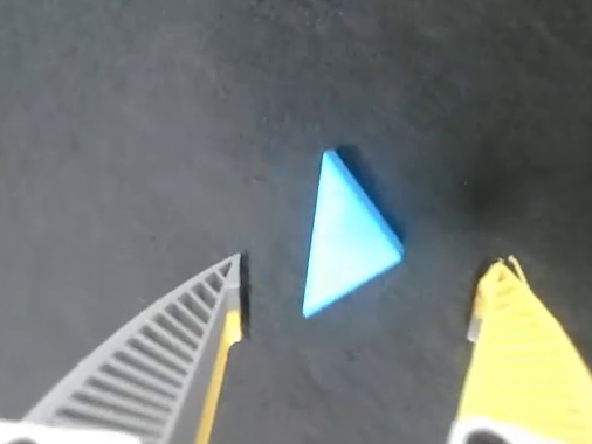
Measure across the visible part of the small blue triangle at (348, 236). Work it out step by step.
Real size ≈ 2.4 cm
Edges: (313, 232), (402, 243)
Size in the image = √((402 − 313)² + (243 − 232)²) = 90 px
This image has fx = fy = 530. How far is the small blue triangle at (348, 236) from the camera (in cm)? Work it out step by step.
Depth = focal length × real size ÷ size in the image = 530 × 2.4 ÷ 90 = 14.1 cm
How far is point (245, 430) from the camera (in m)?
0.165
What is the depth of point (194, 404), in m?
0.090
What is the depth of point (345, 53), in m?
0.136
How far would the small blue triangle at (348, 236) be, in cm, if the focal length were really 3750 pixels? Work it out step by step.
Depth = focal length × real size ÷ size in the image = 3750 × 2.4 ÷ 90 = 100.0 cm
